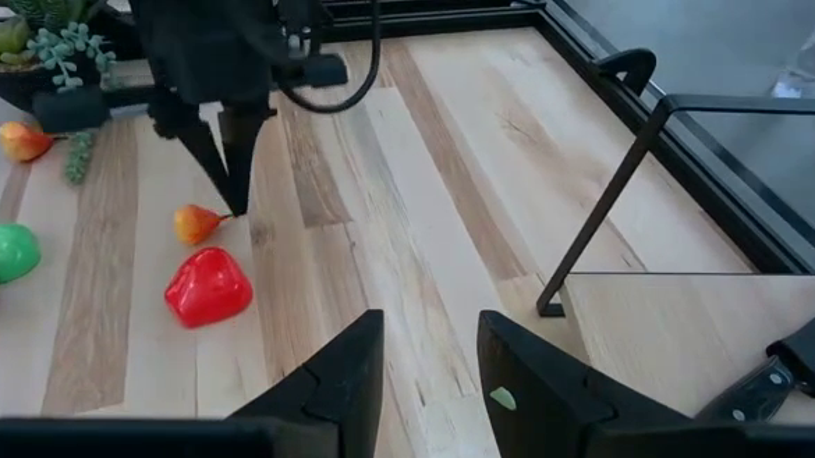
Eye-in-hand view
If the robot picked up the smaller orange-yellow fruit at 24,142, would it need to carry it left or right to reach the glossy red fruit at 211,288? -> right
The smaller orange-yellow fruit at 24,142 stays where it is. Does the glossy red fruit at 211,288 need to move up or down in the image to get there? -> up
